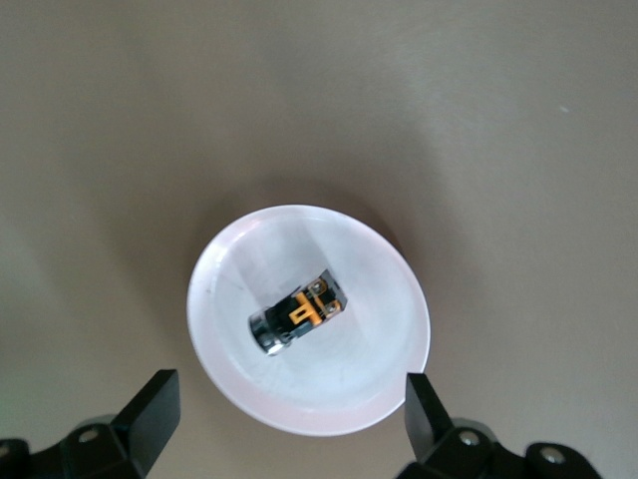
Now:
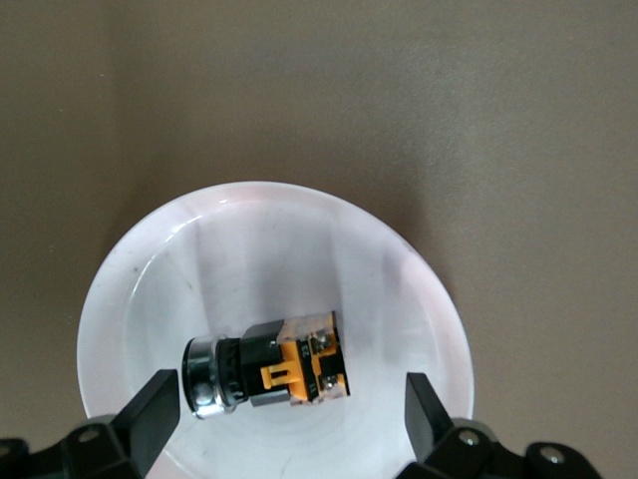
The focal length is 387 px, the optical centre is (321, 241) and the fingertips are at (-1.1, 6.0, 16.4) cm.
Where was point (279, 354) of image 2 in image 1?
[296, 303]
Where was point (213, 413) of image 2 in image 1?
[279, 349]
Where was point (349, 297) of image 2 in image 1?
[331, 257]
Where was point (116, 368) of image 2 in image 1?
[221, 354]
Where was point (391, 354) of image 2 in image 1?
[370, 281]
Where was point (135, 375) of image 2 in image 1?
[232, 353]
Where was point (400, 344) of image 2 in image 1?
[373, 273]
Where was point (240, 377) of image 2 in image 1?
[282, 323]
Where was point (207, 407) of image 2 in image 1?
[273, 347]
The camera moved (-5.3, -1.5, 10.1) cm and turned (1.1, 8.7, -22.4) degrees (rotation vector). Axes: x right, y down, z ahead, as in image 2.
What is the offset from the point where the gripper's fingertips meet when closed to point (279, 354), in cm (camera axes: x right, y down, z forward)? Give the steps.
Match in image 1: (296, 303)
Lens distortion: small
With the camera's turn undone = (296, 303) rotated by (-1.1, -8.7, 22.4) degrees = (213, 286)
Disparity in y = 286 - 354 = -68 px
Pixels from centre = 286 - 241 = 45 px
Depth = (focal length * move down - pixels from centre * move ahead) / disparity = (387 * (-1.5) - 45 * 10.1) / (-68) = (-580.5 - 454.5) / (-68) = -1035 / (-68) = 15.2 cm
Right of the camera = (x - centre x) * depth / focal length = (279 - 321) * 15.2 / 387 = -1.6 cm
Down from the camera = (y - centre y) * depth / focal length = (354 - 241) * 15.2 / 387 = 4.4 cm
Offset = (right, down, depth) - fingertips = (-1.6, 4.4, 15.2) - (-1.1, 6.0, 16.4) = (-0.5, -1.6, -1.2) cm
Would the fingertips close on that exact spot? maybe
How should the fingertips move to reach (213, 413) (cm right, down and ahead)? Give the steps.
Match in image 1: (279, 349)
Lens distortion: small
With the camera's turn undone = (279, 349) rotated by (-1.1, -8.7, 22.4) degrees = (178, 324)
Disparity in y = 324 - 413 = -89 px
Pixels from centre = 324 - 241 = 83 px
Depth = (focal length * move down - pixels from centre * move ahead) / disparity = (387 * (-1.5) - 83 * 10.1) / (-89) = (-580.5 - 838.3) / (-89) = -1418.8 / (-89) = 15.9 cm
Right of the camera = (x - centre x) * depth / focal length = (213 - 321) * 15.9 / 387 = -4.4 cm
Down from the camera = (y - centre y) * depth / focal length = (413 - 241) * 15.9 / 387 = 7.1 cm
Offset = (right, down, depth) - fingertips = (-4.4, 7.1, 15.9) - (-1.1, 6.0, 16.4) = (-3.3, 1.1, -0.5) cm
Would the fingertips close on that exact spot? maybe
